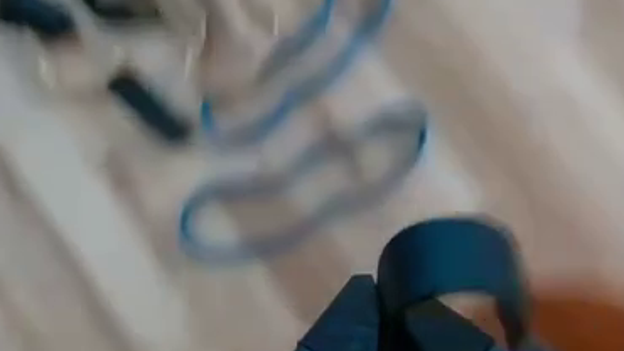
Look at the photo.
Q: Guess how far pixel 422,201 is from the lens. Use inches. No need to be exact.
A: 13 inches
Q: At what distance from the camera does pixel 172,125 appear (inches)? No need to be exact.
A: 13 inches
Q: depth of pixel 462,319
Use inches. No need to be exact.
A: 3 inches
Q: Pixel 442,152 is how far from the camera (inches)? No need to be exact.
A: 13 inches
Q: What is the distance between the camera and pixel 602,80 (inches)? No need to be exact.
A: 13 inches
Q: How far is pixel 444,54 from where the picture was taken (inches)? No need to be exact.
A: 13 inches
Q: Along the viewing direction, how far away is pixel 96,279 (inches)? No need to be exact.
A: 13 inches
